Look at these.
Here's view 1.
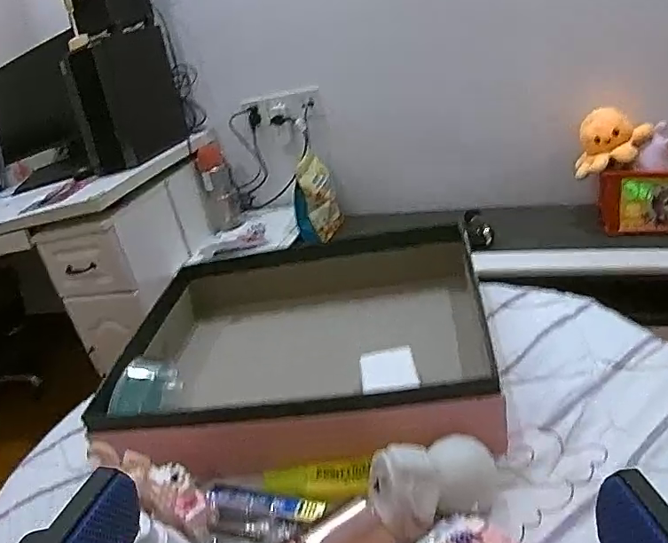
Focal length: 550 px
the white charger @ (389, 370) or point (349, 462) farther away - The white charger @ (389, 370)
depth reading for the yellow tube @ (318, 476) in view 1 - 12.3 inches
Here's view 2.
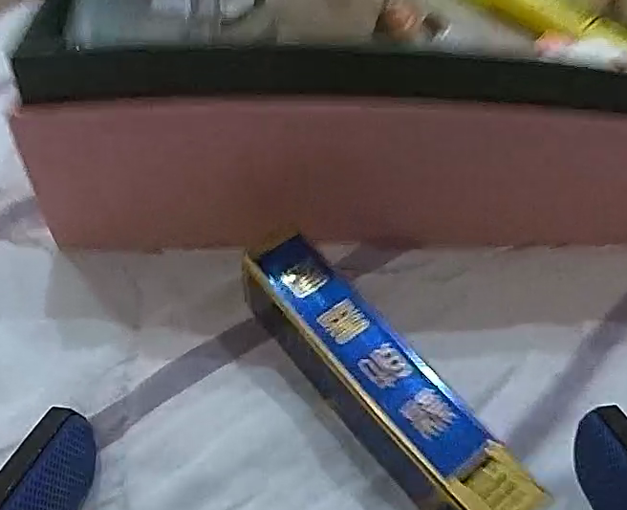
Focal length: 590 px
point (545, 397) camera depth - 5.0 inches
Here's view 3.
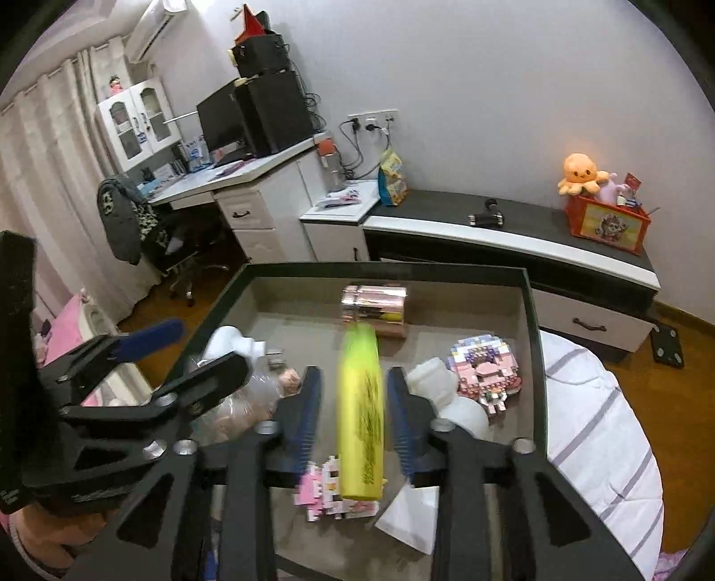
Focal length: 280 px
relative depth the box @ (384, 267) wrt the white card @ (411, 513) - 4.5 inches
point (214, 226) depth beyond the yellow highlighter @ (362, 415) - 60.4 inches
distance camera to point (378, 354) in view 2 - 4.4 inches
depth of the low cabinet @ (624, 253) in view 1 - 43.0 inches
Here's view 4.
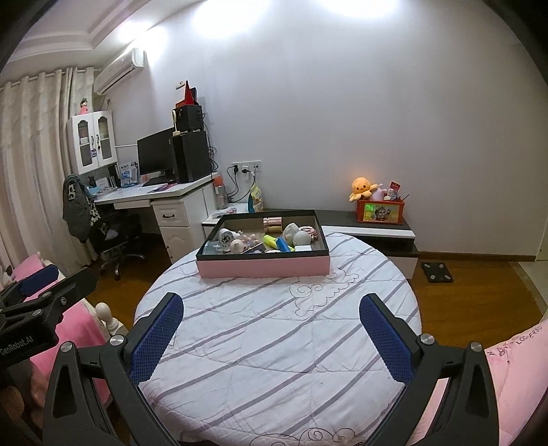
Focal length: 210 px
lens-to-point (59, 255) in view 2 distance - 5.5 inches
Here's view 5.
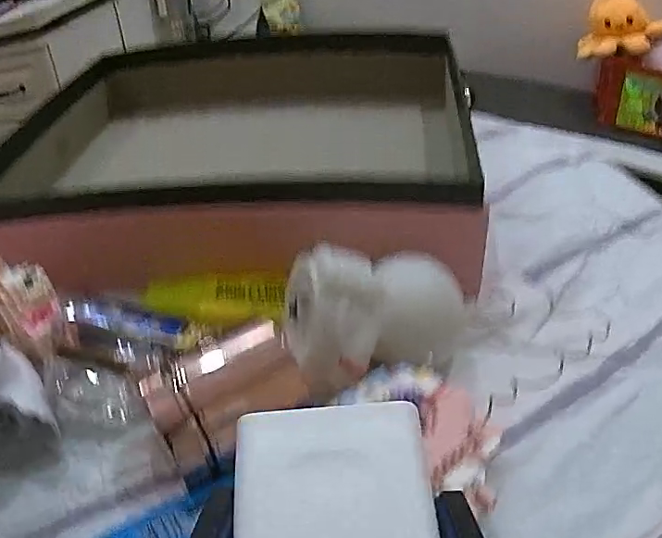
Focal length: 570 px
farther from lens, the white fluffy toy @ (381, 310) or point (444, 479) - The white fluffy toy @ (381, 310)
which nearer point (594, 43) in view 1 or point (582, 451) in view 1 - Point (582, 451) in view 1
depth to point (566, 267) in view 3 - 26.8 inches
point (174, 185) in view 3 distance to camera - 61.0 inches
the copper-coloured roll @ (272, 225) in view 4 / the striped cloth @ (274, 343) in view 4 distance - 14.1 inches
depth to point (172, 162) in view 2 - 4.8 inches
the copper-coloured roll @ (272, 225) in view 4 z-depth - 23.2 inches
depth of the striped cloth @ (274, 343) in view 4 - 11.3 inches
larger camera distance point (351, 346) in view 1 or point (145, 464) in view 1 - Point (351, 346) in view 1
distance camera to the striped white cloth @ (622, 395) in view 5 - 8.0 inches
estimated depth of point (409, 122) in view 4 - 43.4 inches
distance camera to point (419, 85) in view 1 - 54.3 inches
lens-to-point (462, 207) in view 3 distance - 38.3 inches
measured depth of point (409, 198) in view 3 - 44.1 inches
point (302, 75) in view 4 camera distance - 46.3 inches
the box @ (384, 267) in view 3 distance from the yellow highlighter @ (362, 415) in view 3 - 6.1 inches
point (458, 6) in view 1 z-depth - 49.2 inches
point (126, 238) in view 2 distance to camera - 5.5 inches
